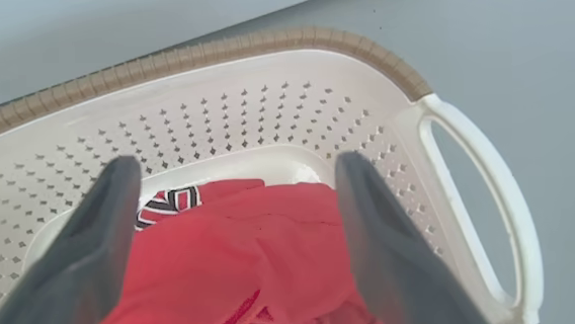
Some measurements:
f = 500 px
lens-to-cream basket @ (110, 83) distance = 261 mm
the red clothes @ (233, 293) depth = 269 mm
camera range to the spot at (13, 43) = 308 mm
the spot at (331, 254) distance from the cream basket @ (110, 83) = 153 mm
the spot at (190, 161) camera range = 379 mm
the spot at (504, 45) observed depth = 435 mm
which farther the spot at (550, 172) or the spot at (40, 27) = the spot at (550, 172)
the spot at (278, 269) depth value = 277 mm
